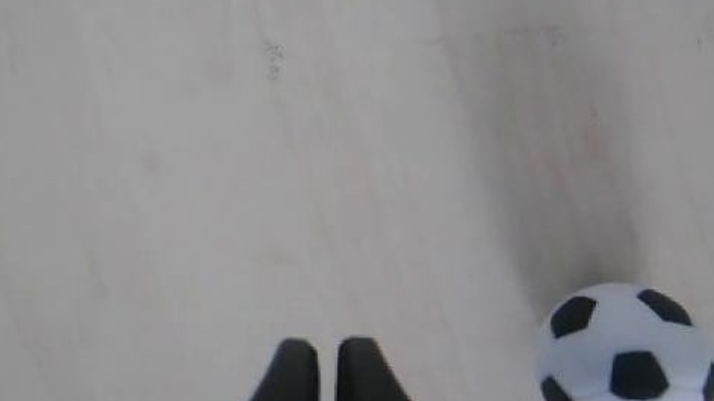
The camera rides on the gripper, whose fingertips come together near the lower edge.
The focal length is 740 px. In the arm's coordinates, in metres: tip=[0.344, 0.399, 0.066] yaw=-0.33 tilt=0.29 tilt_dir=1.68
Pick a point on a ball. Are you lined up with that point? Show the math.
Ball: pixel (625, 369)
Going straight down, the gripper lands at: (356, 301)
Error right in the picture ≈ 0.052 m
Error up in the picture ≈ -0.001 m
Picture right, in the arm's axes = (cos(yaw), sin(yaw)) = (cos(-0.33), sin(-0.33)) = (0.946, -0.324)
Picture up, in the arm's axes = (-sin(yaw), cos(yaw)) = (0.324, 0.946)
Move = error right × picture right + error up × picture up = 0.052 × (0.946, -0.324) + (-0.001) × (0.324, 0.946) = (0.049, -0.018) m
Goal = tip + move = (0.344, 0.399) + (0.049, -0.018) = (0.393, 0.381) m
Distance to move = √(0.049² + (-0.018)²) = 0.052 m
Lined up (within 0.02 m)? 0.052 ≥ 0.02, so no
